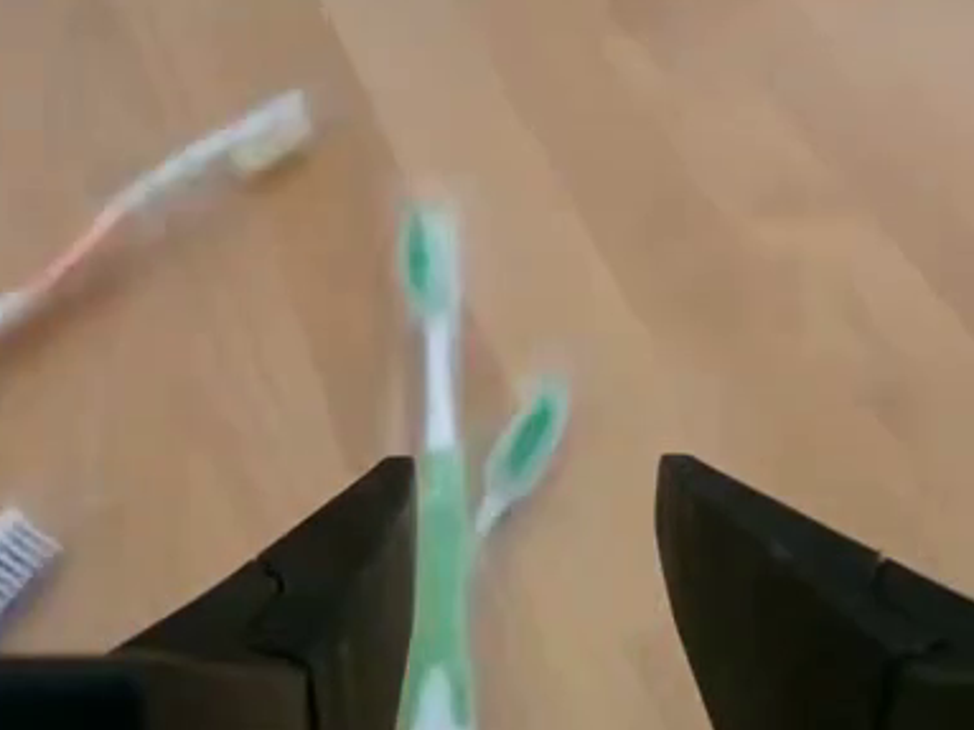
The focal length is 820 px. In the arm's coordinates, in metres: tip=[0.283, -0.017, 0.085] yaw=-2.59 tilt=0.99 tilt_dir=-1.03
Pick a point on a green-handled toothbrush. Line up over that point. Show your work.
Green-handled toothbrush: pixel (443, 525)
Spot straight below the gripper: (490, 670)
Error right in the image ≈ -0.011 m
Error up in the image ≈ 0.034 m
Image right, in the arm's axes = (cos(yaw), sin(yaw)) = (cos(-2.59), sin(-2.59)) = (-0.852, -0.524)
Image up, in the arm's axes = (-sin(yaw), cos(yaw)) = (0.524, -0.852)
Move = error right × image right + error up × image up = -0.011 × (-0.852, -0.524) + 0.034 × (0.524, -0.852) = (0.027, -0.023) m
Target = tip + move = (0.283, -0.017) + (0.027, -0.023) = (0.310, -0.040) m
Length of the move = √(0.027² + (-0.023)²) = 0.035 m
Lined up before the move (within 0.02 m)? 0.035 ≥ 0.02, so no
